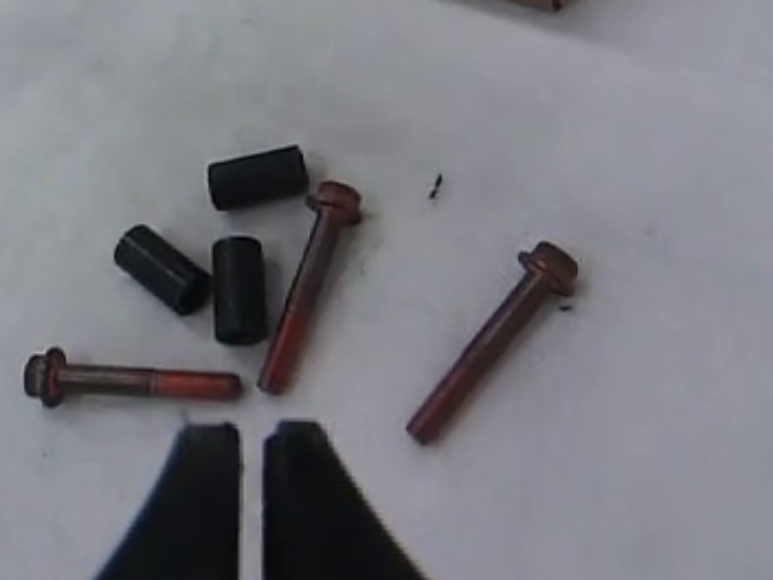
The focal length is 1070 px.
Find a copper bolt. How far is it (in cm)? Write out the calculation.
Location: (53, 378)
Edge pixels: (25, 377), (240, 377)
Size in the image = 240 - 25 = 215 px
Physical size ≈ 7.4 cm
Distance = focal length · physical size / size in the image = 1070 · 7.4 / 215 = 36.8 cm
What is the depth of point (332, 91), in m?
0.400
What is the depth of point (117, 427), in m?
0.363
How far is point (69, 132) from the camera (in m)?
0.424
